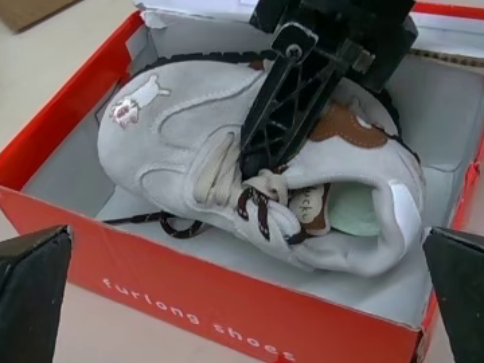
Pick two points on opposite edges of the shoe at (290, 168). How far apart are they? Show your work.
Real size ≈ 14.8 cm
Opposite edges: (99, 141), (423, 188)
Apparent size = √((423 - 99)² + (188 - 141)²) = 327 px
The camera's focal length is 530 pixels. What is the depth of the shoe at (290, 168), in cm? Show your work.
Distance from the camera = focal length × real size / apparent size = 530 × 14.8 / 327 = 24.0 cm
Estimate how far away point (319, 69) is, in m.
0.207
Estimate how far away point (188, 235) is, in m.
0.301
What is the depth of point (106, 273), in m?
0.255
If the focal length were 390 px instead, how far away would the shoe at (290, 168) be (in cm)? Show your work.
Distance from the camera = focal length × real size / apparent size = 390 × 14.8 / 327 = 17.7 cm
